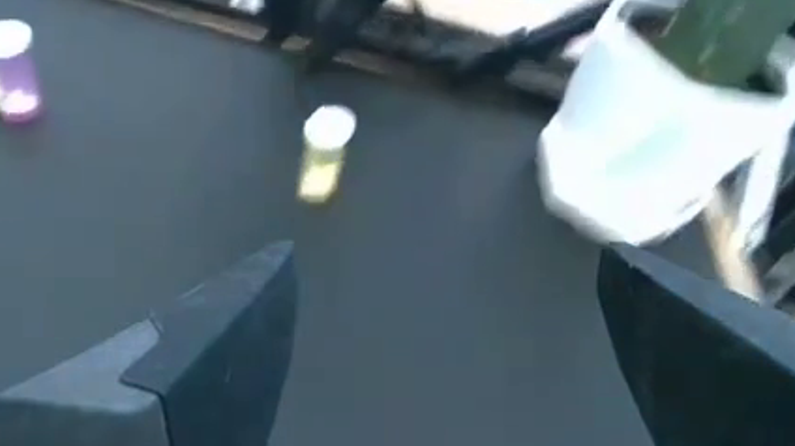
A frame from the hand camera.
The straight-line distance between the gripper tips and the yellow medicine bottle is 27.6 centimetres.
